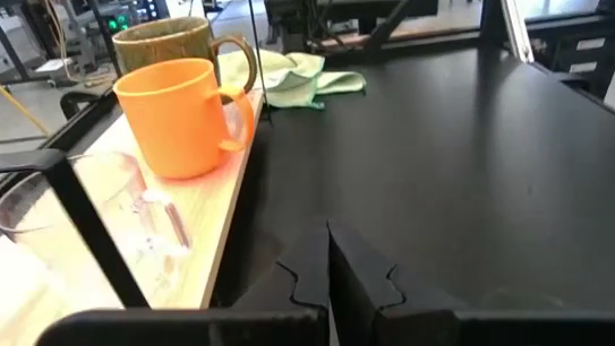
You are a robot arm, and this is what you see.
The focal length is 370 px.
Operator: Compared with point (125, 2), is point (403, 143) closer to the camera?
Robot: Yes.
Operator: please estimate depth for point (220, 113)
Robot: I'd estimate 12.6 inches.
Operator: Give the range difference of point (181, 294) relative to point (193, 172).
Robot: Close to -4.0 inches.
